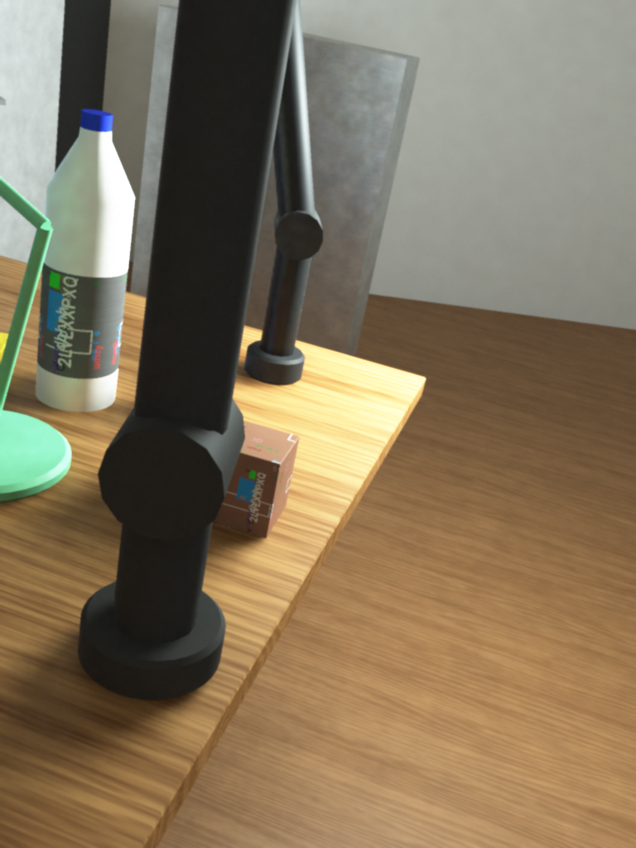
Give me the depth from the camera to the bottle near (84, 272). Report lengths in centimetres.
91.7

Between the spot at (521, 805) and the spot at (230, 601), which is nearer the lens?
spot at (230, 601)

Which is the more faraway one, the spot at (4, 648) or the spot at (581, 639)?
spot at (581, 639)

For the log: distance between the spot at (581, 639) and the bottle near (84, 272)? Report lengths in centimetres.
132.4

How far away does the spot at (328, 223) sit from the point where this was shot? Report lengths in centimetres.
248.3

